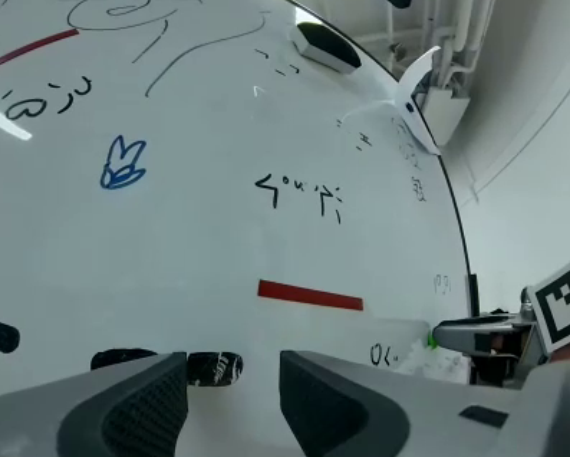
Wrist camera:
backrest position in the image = No backrest in view.
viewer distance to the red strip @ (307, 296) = 6.0 inches.
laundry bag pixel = Not in view.
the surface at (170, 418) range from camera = 2.8 inches.
